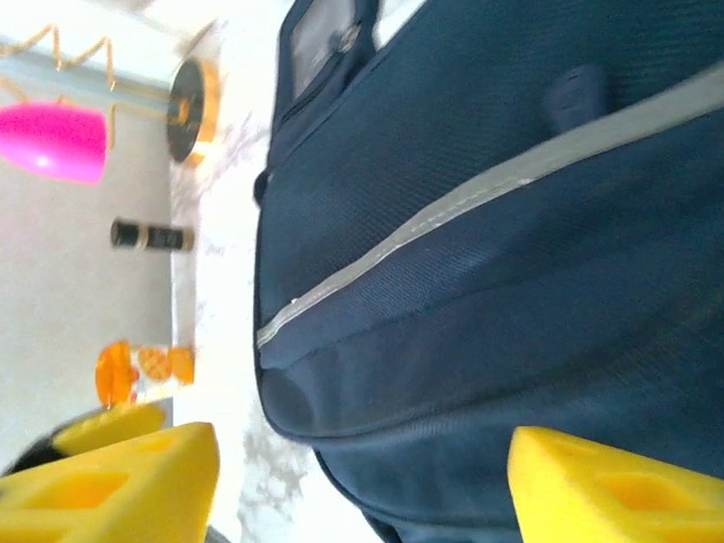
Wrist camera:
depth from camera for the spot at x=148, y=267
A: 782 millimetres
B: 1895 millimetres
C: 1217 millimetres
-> A
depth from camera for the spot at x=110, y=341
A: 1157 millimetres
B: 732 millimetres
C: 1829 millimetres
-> B
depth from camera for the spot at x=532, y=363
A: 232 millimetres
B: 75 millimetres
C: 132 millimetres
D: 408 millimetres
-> C
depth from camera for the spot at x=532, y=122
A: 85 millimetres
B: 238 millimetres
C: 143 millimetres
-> C
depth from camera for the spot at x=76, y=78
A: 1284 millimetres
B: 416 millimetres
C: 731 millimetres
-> C
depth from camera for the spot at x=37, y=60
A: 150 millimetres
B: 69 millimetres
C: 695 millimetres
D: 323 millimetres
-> C
